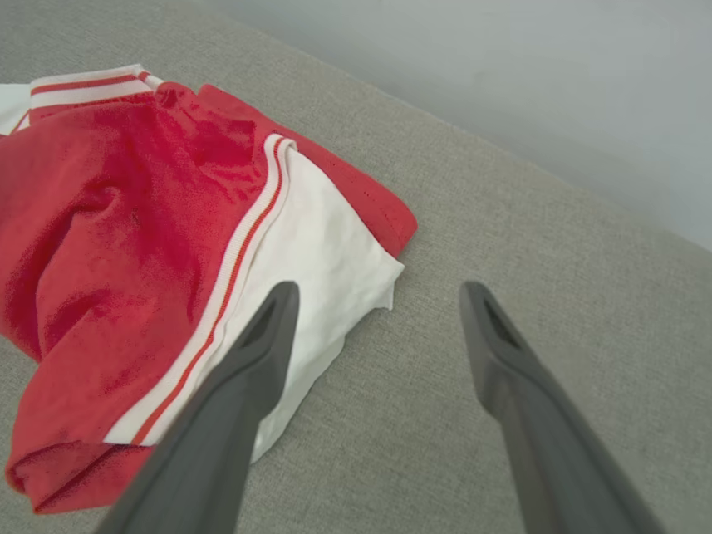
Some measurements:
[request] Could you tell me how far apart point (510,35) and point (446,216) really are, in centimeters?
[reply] about 23.5 centimeters
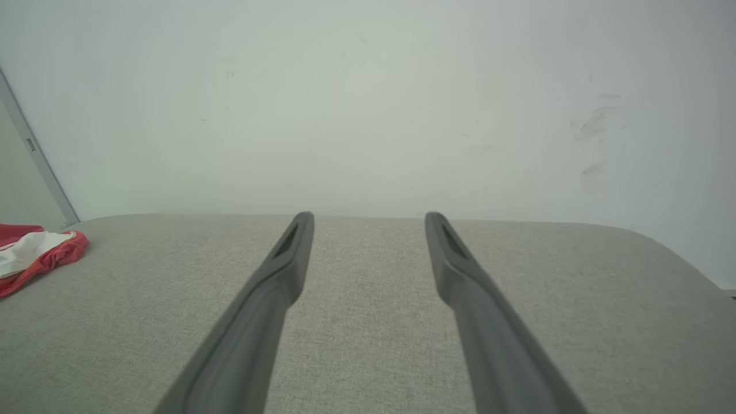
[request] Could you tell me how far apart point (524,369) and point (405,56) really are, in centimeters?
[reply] about 57.9 centimeters
